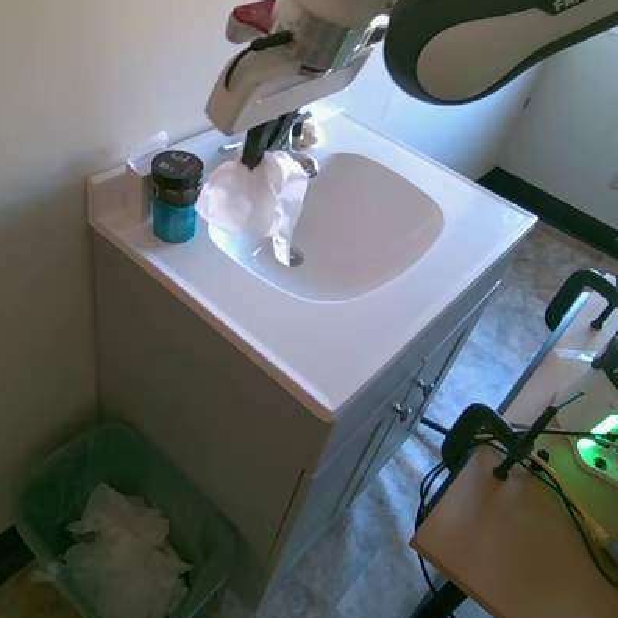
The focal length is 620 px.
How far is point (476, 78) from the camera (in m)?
0.46
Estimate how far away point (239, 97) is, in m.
0.56
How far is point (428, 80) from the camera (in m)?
0.47
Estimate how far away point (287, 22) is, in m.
0.55
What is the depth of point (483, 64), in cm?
45.1
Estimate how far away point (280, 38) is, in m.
0.55
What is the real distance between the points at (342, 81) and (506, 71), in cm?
24.1
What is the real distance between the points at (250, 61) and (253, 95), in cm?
3.2
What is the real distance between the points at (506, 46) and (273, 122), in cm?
26.5
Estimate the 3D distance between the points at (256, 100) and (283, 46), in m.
0.05
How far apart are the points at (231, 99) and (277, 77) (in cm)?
4.6
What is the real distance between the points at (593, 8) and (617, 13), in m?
0.02
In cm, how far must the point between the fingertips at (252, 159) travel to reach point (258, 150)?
3.5
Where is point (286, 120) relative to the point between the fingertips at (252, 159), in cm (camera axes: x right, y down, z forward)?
3.7, -3.4, -5.2
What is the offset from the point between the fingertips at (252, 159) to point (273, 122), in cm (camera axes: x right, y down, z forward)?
2.2, -2.8, -7.1
